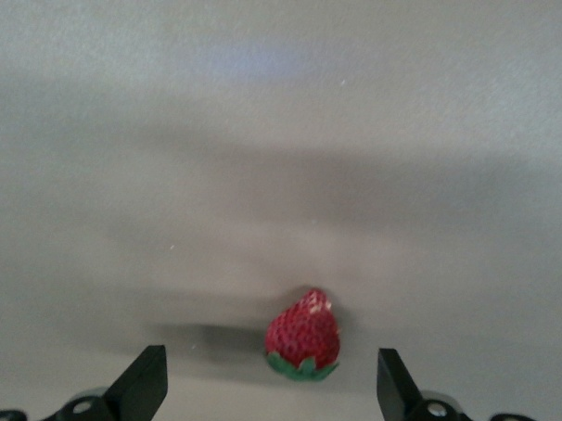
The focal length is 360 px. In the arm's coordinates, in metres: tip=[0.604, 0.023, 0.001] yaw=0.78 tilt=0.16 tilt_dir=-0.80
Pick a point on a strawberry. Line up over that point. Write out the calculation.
Strawberry: pixel (301, 336)
Going straight down, the gripper lands at: (275, 354)
Error right in the picture ≈ 0.012 m
Error up in the picture ≈ 0.019 m
Picture right, in the arm's axes = (cos(yaw), sin(yaw)) = (cos(0.78), sin(0.78)) = (0.711, 0.703)
Picture up, in the arm's axes = (-sin(yaw), cos(yaw)) = (-0.703, 0.711)
Move = error right × picture right + error up × picture up = 0.012 × (0.711, 0.703) + 0.019 × (-0.703, 0.711) = (-0.005, 0.022) m
New position = tip + move = (0.604, 0.023) + (-0.005, 0.022) = (0.599, 0.045) m
Length of the move = √((-0.005)² + 0.022²) = 0.023 m
Lined up to begin with (within 0.02 m)? 0.023 ≥ 0.02, so no
